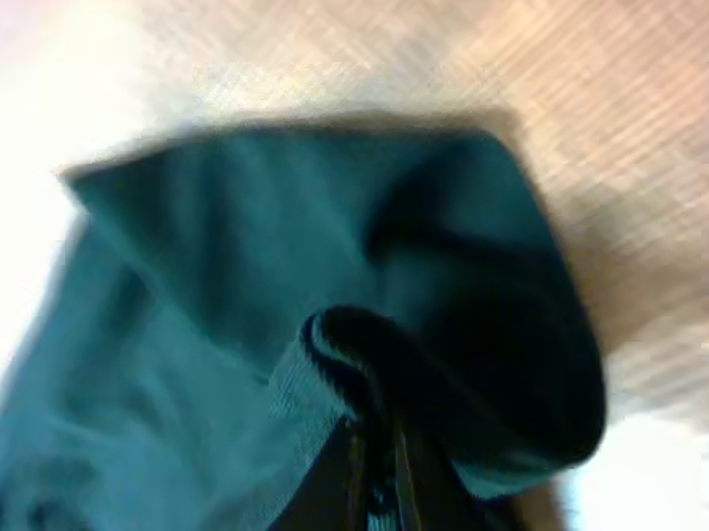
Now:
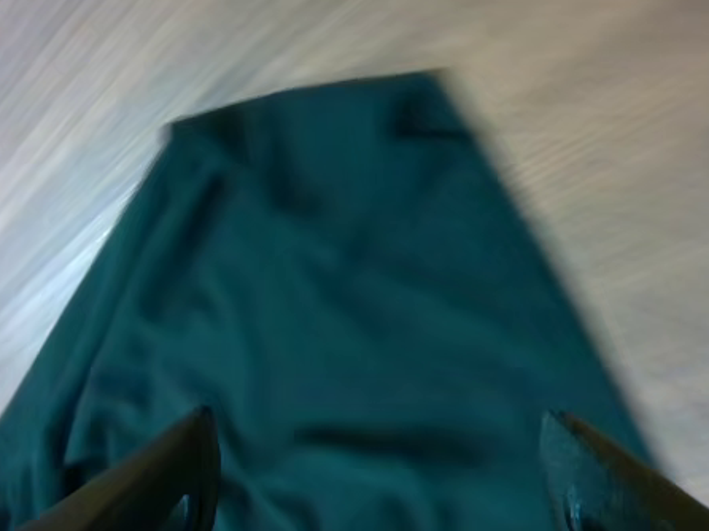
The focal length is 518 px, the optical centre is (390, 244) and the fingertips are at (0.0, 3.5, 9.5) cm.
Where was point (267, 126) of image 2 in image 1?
[206, 193]
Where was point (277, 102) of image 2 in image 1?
[223, 151]
